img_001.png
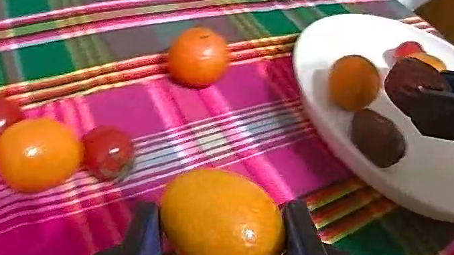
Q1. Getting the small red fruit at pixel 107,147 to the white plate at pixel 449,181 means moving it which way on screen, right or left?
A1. Right

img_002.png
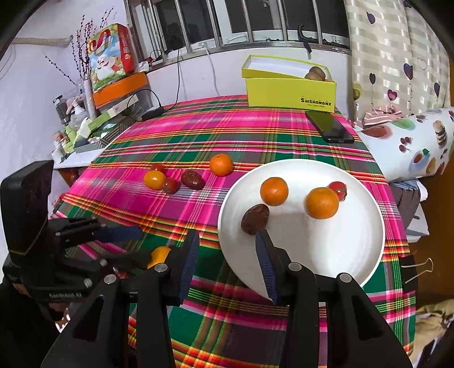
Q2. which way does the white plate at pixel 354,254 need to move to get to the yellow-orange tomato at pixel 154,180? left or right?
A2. Left

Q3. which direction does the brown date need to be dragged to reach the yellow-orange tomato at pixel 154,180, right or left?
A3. Left

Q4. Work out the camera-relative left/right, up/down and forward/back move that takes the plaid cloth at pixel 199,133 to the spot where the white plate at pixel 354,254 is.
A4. Right 205 mm, down 210 mm, back 272 mm

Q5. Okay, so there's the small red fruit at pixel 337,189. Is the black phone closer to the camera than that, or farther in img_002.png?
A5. Farther

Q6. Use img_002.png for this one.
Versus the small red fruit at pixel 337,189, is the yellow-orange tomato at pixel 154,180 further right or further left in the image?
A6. Left

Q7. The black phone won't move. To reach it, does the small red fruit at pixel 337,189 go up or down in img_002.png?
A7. Up

